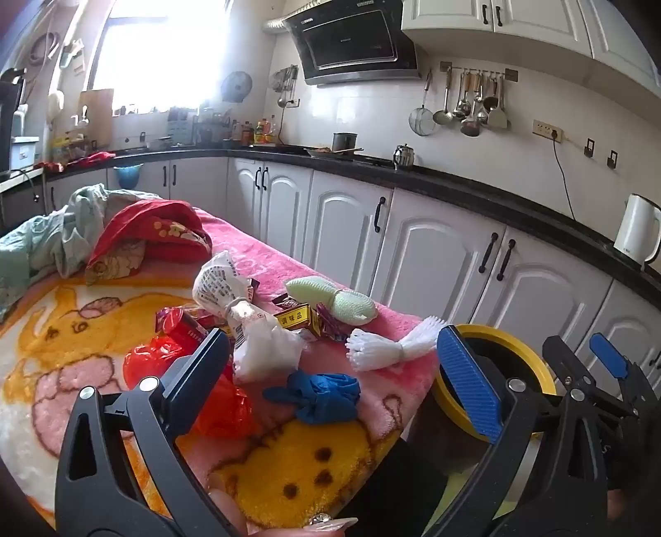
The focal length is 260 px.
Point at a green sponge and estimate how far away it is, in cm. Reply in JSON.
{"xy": [335, 300], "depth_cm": 33.6}
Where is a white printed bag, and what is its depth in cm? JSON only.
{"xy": [244, 326], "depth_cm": 21.8}
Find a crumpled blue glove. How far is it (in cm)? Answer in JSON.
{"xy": [318, 393], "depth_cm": 20.6}
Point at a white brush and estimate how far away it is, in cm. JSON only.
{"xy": [393, 347], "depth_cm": 27.9}
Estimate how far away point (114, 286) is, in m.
0.310
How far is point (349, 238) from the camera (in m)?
1.007
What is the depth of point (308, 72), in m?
1.478
